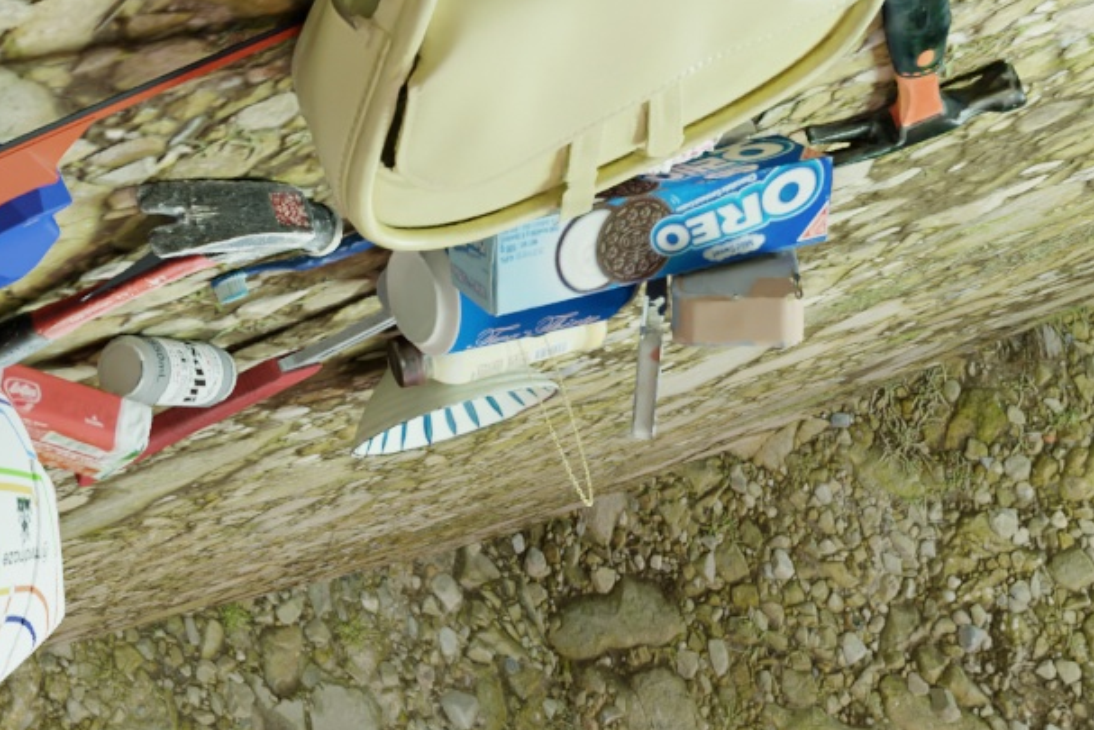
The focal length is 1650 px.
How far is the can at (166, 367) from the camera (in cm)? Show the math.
Edges: (97, 365), (236, 381)
Physical size across the view ≈ 9.1 cm
Size in pixels = √((236 − 97)² + (381 − 365)²) = 140 px
Depth = focal length × physical size / size in pixels = 1650 × 9.1 / 140 = 107.2 cm
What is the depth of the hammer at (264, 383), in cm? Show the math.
Edges: (133, 460), (390, 308)
Physical size across the view ≈ 20.8 cm
Size in pixels = √((390 − 133)² + (460 − 308)²) = 299 px
Depth = focal length × physical size / size in pixels = 1650 × 20.8 / 299 = 114.8 cm
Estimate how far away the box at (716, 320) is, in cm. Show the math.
Edges: (791, 252), (636, 438)
Physical size across the view ≈ 15.0 cm
Size in pixels = √((791 − 636)² + (438 − 252)²) = 242 px
Depth = focal length × physical size / size in pixels = 1650 × 15.0 / 242 = 102.3 cm
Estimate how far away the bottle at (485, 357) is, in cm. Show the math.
Edges: (389, 364), (601, 345)
Physical size across the view ≈ 16.1 cm
Size in pixels = √((601 − 389)² + (364 − 345)²) = 213 px
Depth = focal length × physical size / size in pixels = 1650 × 16.1 / 213 = 124.7 cm
